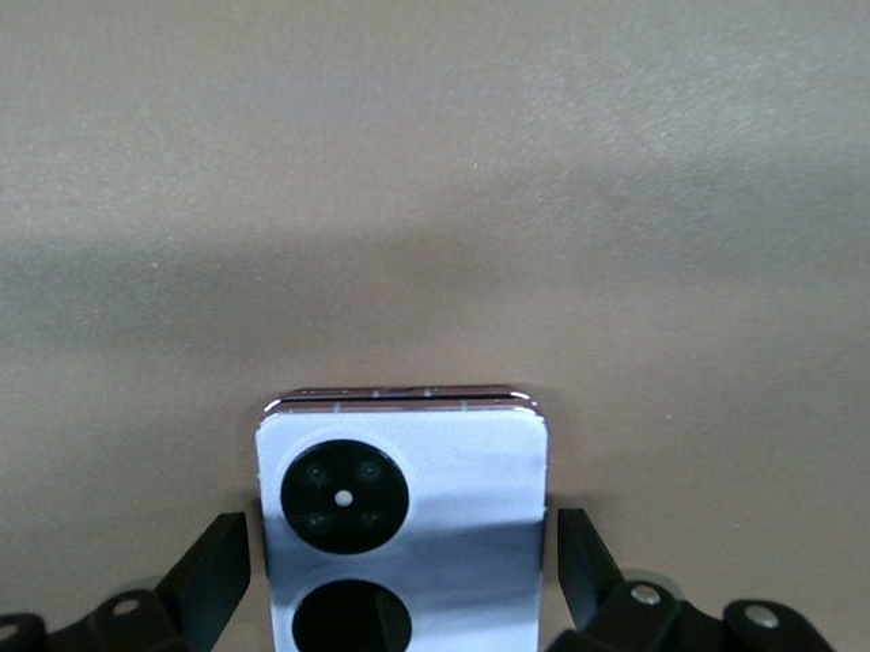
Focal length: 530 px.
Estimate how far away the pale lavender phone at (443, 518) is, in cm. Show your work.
Actual span ≈ 7.1 cm
Endpoints: (265, 518), (543, 518)
Span in the image = 543 - 265 = 278 px
Depth = focal length * actual span / span in the image = 530 * 7.1 / 278 = 13.5 cm
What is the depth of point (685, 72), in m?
0.12
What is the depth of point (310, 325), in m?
0.14
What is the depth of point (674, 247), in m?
0.13
